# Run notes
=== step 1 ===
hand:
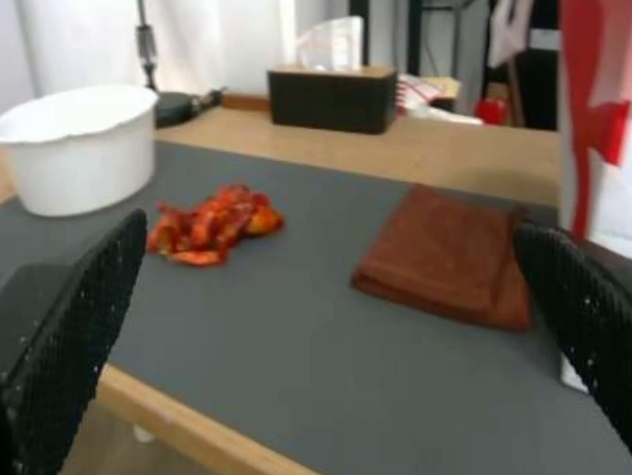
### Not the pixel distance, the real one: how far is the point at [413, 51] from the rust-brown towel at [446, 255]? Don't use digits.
one hundred five centimetres

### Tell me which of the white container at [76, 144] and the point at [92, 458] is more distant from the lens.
the point at [92, 458]

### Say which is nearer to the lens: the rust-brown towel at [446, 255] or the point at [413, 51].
the rust-brown towel at [446, 255]

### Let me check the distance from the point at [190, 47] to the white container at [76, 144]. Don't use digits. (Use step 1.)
fifty-four centimetres

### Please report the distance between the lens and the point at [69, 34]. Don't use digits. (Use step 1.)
one hundred twenty centimetres

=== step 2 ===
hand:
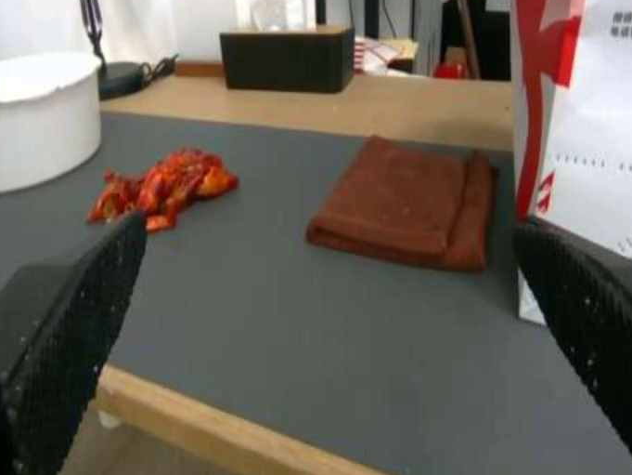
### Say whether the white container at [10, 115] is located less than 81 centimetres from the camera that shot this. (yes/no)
yes

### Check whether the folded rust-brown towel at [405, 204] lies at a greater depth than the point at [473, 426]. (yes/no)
yes

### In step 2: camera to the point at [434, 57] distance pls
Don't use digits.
two hundred fifty-six centimetres

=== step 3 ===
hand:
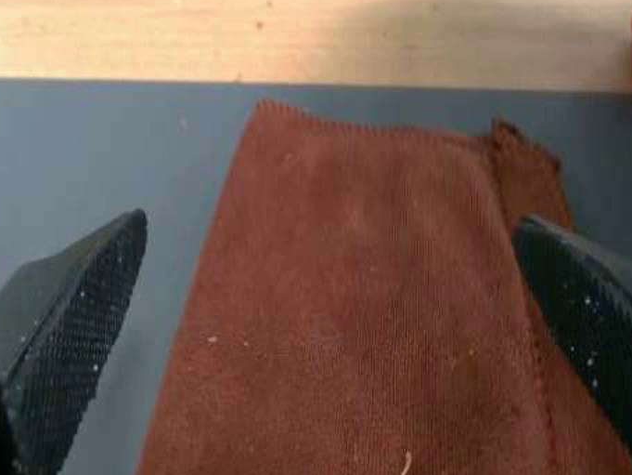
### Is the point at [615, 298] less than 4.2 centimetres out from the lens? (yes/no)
no

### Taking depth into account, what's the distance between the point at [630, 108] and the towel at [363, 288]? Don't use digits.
eighteen centimetres

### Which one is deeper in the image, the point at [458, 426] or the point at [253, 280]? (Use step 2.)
the point at [253, 280]

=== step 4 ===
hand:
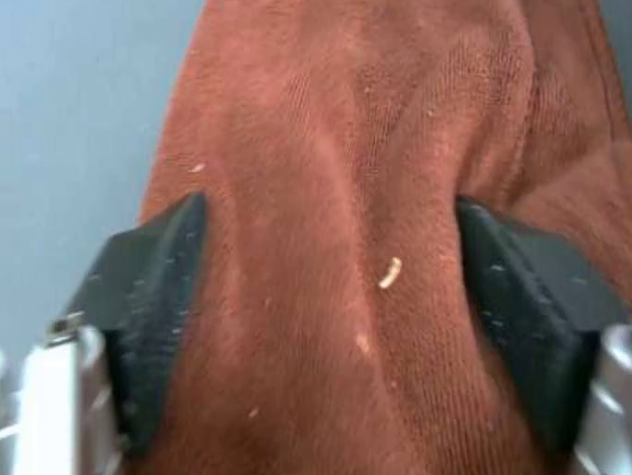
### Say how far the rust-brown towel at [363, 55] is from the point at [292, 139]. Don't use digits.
four centimetres

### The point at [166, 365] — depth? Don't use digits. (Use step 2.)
thirty-two centimetres

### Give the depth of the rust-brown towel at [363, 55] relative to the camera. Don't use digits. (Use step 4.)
fifteen centimetres

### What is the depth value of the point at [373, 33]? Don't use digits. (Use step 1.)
one hundred fourteen centimetres

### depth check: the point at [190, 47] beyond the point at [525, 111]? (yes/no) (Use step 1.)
no

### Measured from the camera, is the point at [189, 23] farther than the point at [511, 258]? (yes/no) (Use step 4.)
yes

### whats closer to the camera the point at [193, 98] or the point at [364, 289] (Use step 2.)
the point at [364, 289]

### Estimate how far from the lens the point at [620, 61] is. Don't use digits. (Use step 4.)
seventeen centimetres

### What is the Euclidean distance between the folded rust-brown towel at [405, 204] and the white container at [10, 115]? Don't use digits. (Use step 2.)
forty-six centimetres

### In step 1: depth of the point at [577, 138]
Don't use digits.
thirty-five centimetres

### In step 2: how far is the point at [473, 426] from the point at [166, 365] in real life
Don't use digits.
twenty-one centimetres

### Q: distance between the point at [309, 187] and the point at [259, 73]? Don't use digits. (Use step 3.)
eleven centimetres

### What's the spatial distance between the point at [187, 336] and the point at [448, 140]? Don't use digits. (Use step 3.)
fifteen centimetres

